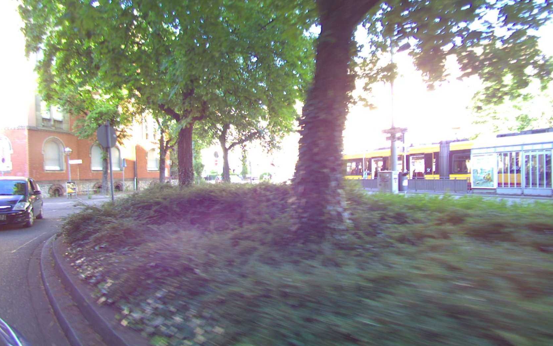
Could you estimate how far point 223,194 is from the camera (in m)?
6.74

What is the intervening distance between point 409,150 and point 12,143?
27.4 m

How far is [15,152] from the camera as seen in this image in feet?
80.8

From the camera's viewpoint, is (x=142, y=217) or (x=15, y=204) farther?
(x=15, y=204)

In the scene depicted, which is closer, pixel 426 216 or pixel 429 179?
pixel 426 216

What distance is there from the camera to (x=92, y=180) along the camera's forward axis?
1195 inches

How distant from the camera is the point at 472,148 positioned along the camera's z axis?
18782mm

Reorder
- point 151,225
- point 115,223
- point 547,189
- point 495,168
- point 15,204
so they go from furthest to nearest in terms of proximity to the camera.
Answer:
point 495,168 → point 547,189 → point 15,204 → point 151,225 → point 115,223

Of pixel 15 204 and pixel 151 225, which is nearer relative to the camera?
pixel 151 225

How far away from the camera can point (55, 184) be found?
26697 millimetres

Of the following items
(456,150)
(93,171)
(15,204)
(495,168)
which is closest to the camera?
(15,204)

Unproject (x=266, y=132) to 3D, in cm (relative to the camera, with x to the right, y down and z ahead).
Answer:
(-68, -270, 2274)

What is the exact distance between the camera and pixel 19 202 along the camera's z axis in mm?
9995

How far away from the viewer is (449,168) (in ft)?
73.9

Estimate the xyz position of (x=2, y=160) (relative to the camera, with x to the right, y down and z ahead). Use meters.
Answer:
(-18.27, -0.81, 22.08)

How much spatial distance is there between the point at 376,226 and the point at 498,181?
51.9 ft

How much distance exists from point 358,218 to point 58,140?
29.6 metres

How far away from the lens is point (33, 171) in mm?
25068

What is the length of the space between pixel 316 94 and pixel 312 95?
0.33ft

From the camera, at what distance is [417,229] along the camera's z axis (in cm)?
506

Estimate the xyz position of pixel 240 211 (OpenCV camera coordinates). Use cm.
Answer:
(-67, 70, 606)

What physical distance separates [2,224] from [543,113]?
40858 mm

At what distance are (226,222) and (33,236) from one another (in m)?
6.25
